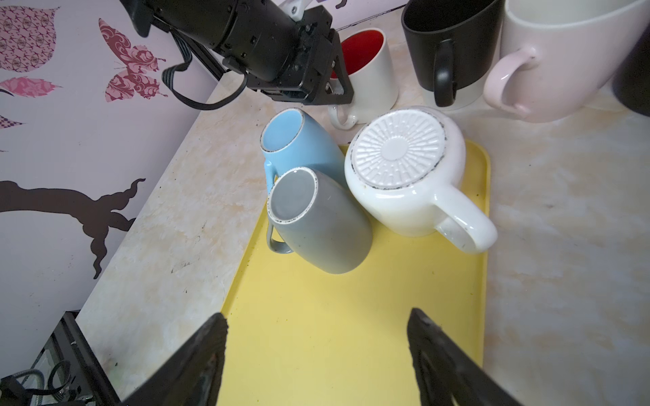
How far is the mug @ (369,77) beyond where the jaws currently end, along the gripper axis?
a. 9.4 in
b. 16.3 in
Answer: a
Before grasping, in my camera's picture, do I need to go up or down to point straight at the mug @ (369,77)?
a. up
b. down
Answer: a
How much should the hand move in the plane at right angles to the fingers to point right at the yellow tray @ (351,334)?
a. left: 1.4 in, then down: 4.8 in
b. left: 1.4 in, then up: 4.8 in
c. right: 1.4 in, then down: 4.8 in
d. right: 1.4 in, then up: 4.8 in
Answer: c
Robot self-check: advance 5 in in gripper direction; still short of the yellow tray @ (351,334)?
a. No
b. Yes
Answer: a
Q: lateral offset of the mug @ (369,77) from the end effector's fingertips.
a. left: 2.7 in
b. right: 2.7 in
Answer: b
